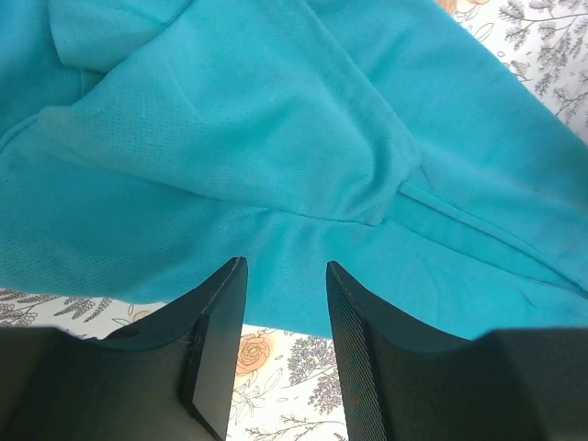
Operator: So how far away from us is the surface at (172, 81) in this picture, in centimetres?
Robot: 16.4 cm.
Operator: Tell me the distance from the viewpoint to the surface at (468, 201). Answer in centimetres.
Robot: 26.5 cm.
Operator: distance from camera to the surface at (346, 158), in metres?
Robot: 0.206 m.
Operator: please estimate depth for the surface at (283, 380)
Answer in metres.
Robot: 0.253 m.
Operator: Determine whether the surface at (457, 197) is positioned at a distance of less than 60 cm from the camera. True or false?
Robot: True.
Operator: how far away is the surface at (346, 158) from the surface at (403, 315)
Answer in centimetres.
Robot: 13.2 cm.
